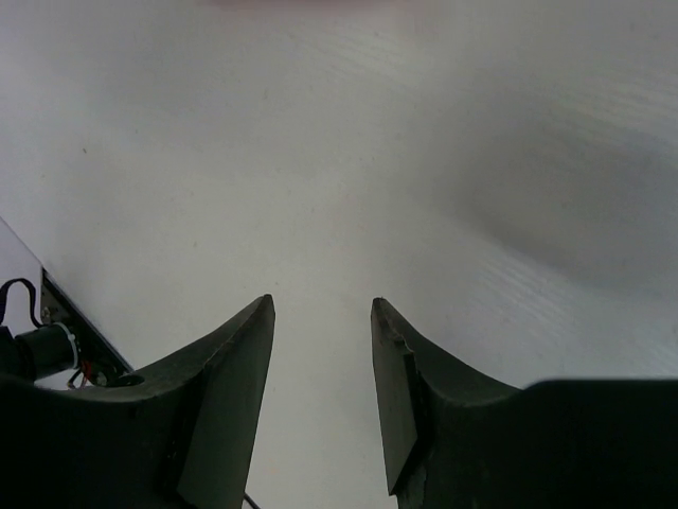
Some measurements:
When you look at this picture and think about how far things are from the camera, which would you say is nearer, point x=612, y=191 or point x=510, y=232?
1) point x=510, y=232
2) point x=612, y=191
2) point x=612, y=191
I'd like to know the distance between point x=97, y=326 and point x=56, y=185.
1) 183 mm
2) 311 mm
1) 183 mm
Is it the case that point x=56, y=185 is closer to the camera than point x=376, y=450?
1) Yes
2) No
2) No
